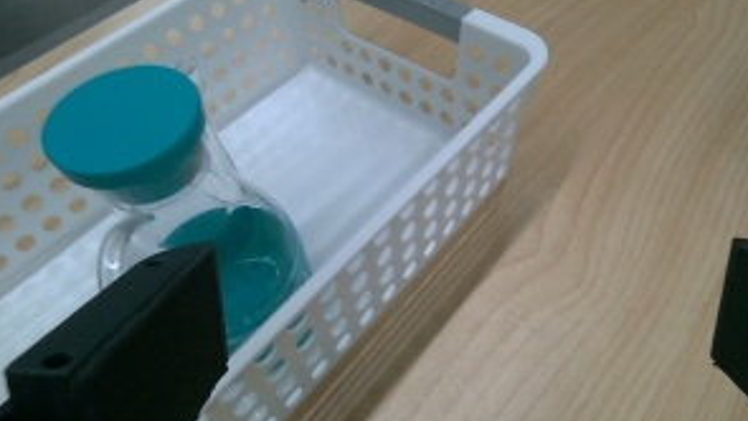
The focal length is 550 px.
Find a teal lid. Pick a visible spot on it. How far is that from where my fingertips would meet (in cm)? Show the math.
Where the fingertips would meet: pixel (455, 267), depth: about 11.4 cm
Teal lid: pixel (122, 133), depth: about 14.6 cm
Ahead = object depth - fingertip depth = 14.6 - 11.4 = 3.2 cm
Right of the fingertips: about -8.5 cm
Down from the fingertips: about -3.4 cm
Straight-line distance = sqrt(ahead^2 + right^2 + down^2) = sqrt(3.2^2 + (-8.5)^2 + (-3.4)^2) = 9.7 cm
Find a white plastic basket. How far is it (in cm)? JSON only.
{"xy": [368, 138], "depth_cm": 30.4}
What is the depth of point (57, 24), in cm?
144.4
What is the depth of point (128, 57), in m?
0.257
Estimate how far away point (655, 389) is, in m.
0.218
